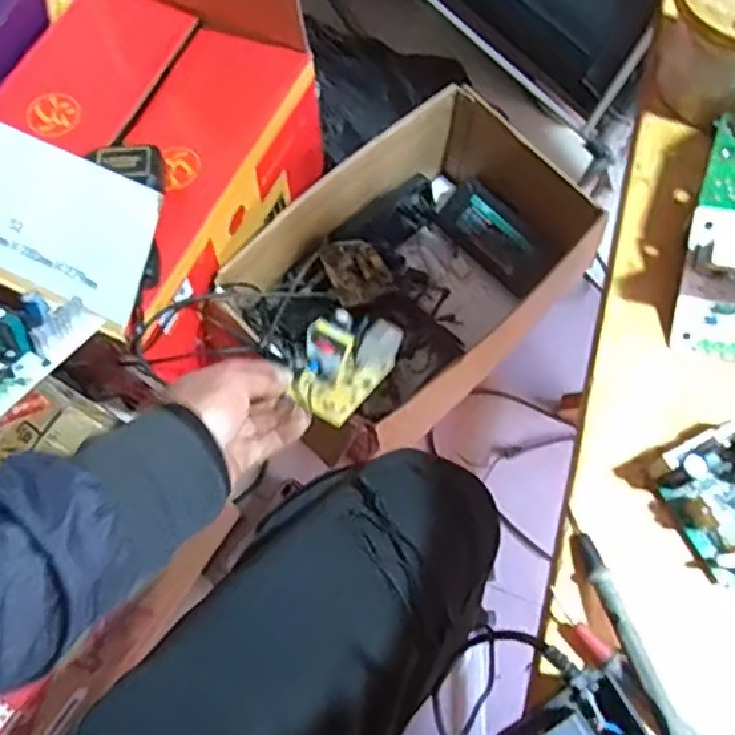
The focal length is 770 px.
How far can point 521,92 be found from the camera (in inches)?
43.37

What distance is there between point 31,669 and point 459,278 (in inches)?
29.06

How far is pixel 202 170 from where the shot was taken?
793 millimetres

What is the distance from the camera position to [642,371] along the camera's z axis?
1.367ft

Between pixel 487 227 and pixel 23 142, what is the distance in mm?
550

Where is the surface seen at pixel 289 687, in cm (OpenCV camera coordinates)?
(-4.7, 19.0, 45.9)

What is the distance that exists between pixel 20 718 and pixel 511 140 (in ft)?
2.61

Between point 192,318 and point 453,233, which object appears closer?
point 192,318

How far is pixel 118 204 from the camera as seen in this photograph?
2.296ft

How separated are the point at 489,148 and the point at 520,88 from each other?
19.0cm

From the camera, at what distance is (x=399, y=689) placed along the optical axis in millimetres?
483

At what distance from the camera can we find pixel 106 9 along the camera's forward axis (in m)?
0.86

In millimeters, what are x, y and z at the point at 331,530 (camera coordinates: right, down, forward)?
(-23, 107, 503)

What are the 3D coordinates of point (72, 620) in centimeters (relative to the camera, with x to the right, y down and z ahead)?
(-15.4, 13.2, 40.3)

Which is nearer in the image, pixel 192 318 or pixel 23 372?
pixel 23 372

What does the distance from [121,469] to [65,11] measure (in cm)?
65.0

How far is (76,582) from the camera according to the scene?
1.298 feet

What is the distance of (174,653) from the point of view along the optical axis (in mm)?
488

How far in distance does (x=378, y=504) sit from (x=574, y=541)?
0.523 ft

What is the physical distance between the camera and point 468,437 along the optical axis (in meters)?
0.98

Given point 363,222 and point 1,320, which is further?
point 363,222

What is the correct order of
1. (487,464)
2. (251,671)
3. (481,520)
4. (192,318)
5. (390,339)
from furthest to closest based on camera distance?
(487,464), (192,318), (390,339), (481,520), (251,671)

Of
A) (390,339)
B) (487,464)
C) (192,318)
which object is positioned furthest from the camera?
(487,464)
